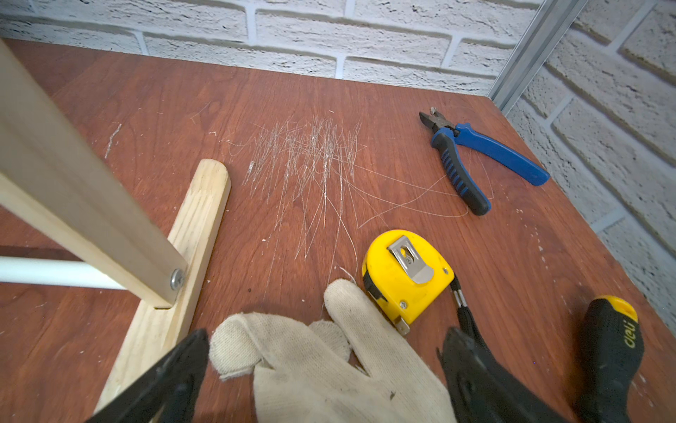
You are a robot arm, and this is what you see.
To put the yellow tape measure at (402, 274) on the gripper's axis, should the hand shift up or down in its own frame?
down
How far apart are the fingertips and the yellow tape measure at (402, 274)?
0.088 m
